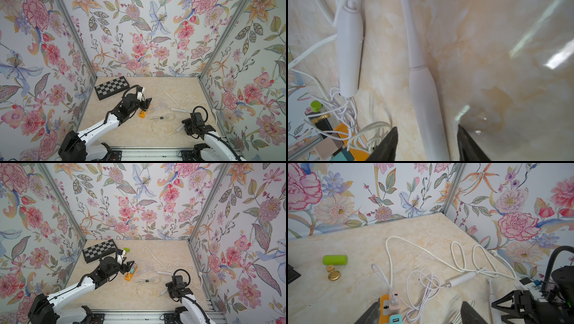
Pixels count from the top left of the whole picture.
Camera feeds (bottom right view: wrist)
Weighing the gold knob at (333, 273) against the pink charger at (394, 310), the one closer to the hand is the pink charger.
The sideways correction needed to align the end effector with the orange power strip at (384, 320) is 8.7 cm to the left.
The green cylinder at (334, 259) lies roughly 35.3 cm from the fingertips.
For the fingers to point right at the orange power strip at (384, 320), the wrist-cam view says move down.
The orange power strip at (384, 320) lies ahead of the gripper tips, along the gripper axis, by 9.1 cm.
